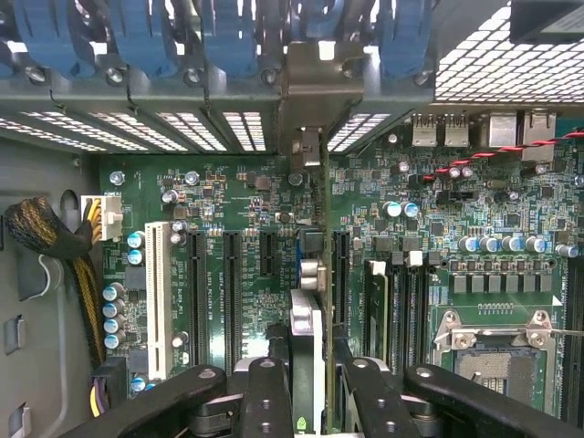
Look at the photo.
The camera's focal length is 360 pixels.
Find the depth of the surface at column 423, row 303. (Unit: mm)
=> 210 mm
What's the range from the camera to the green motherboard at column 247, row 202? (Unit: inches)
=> 8.1 in
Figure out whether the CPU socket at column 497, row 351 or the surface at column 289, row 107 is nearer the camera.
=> the surface at column 289, row 107
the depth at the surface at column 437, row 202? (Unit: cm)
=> 20.9 cm
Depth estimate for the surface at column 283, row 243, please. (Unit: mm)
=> 207 mm
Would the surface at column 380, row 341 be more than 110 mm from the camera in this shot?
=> yes
